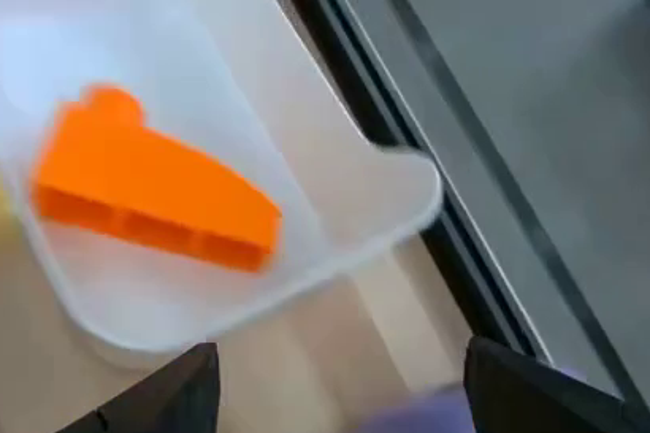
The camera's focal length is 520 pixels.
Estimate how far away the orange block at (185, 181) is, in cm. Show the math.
Real size ≈ 8.9 cm
Edges: (47, 144), (276, 206)
Size in the image = √((276 − 47)² + (206 − 144)²) = 237 px
Distance from the camera = focal length × real size ÷ size in the image = 520 × 8.9 ÷ 237 = 19.5 cm
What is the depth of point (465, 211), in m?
0.28
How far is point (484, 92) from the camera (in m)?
1.66
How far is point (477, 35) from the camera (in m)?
1.73
